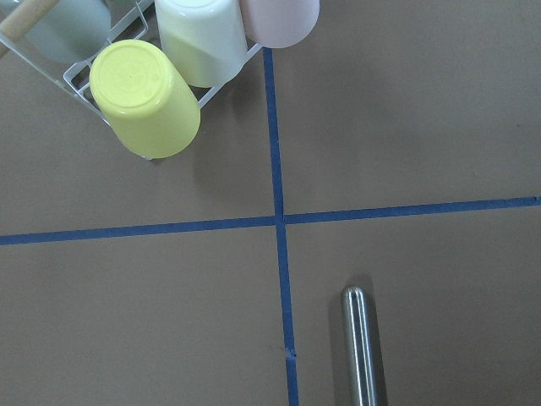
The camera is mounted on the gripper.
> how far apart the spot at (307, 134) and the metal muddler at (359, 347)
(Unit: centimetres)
Measured in 3D, the distance from the spot at (307, 134) to the metal muddler at (359, 347) is 22.0 cm.
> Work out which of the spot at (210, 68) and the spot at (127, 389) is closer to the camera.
Looking at the spot at (210, 68) and the spot at (127, 389), what sits nearer the lens is the spot at (210, 68).
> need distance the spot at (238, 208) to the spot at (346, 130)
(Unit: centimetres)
The estimated distance from the spot at (346, 130) to the spot at (238, 208) is 14.0 cm.
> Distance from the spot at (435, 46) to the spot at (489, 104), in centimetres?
The spot at (489, 104) and the spot at (435, 46) are 8.4 cm apart.
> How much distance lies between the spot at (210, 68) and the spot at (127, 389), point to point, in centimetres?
The spot at (127, 389) lies at a distance from the spot at (210, 68) of about 32.1 cm.
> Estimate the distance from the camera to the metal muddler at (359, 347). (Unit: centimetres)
The distance between the lens and the metal muddler at (359, 347) is 37.7 cm.
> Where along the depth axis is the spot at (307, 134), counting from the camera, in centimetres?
The distance from the camera to the spot at (307, 134) is 41.7 cm.
